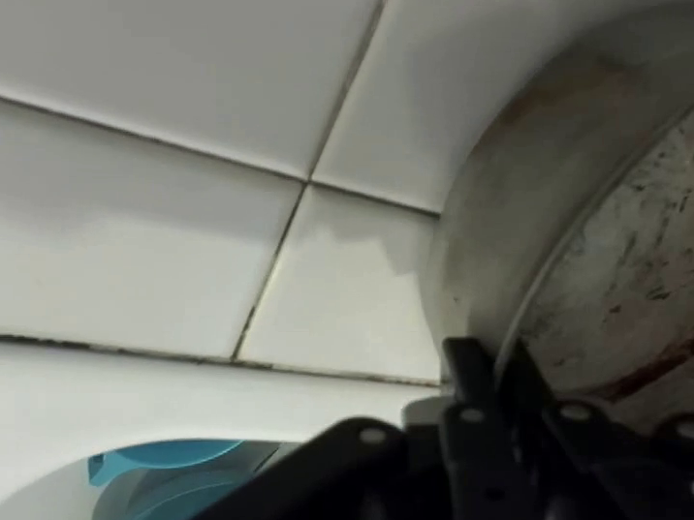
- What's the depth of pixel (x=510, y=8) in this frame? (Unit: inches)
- approximately 6.8 inches
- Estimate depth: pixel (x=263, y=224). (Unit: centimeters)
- approximately 18.2 centimeters
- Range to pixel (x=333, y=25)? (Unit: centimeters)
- approximately 16.0 centimeters
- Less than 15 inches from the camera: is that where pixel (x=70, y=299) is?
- yes
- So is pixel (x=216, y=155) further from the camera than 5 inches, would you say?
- yes
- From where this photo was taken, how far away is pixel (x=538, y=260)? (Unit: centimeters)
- approximately 14.8 centimeters
